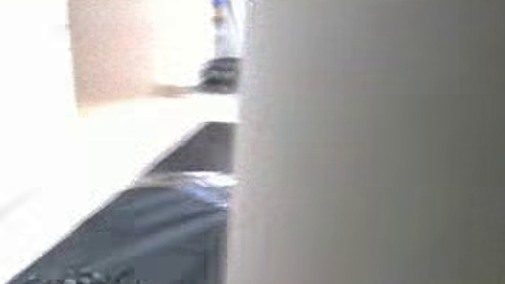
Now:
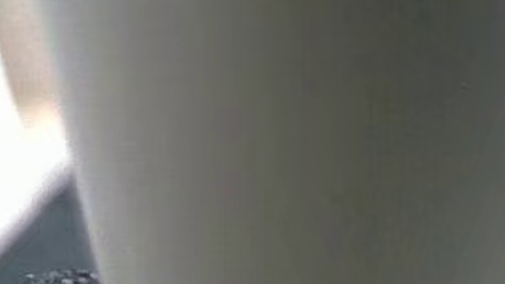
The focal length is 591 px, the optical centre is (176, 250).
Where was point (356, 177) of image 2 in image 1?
out of view
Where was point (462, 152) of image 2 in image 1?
out of view
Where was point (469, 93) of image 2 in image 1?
out of view
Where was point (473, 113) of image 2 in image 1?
out of view
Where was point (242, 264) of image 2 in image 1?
out of view
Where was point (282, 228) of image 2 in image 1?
out of view
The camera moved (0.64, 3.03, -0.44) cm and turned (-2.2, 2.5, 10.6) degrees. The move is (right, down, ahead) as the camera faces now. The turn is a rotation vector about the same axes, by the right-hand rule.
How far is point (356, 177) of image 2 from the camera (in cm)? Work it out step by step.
Same point in image 1: out of view, so can't triangulate
Depth by eye ≈ 4.3 cm
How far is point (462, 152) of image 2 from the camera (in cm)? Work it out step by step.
Same point in image 1: out of view, so can't triangulate
Depth by eye ≈ 4.1 cm
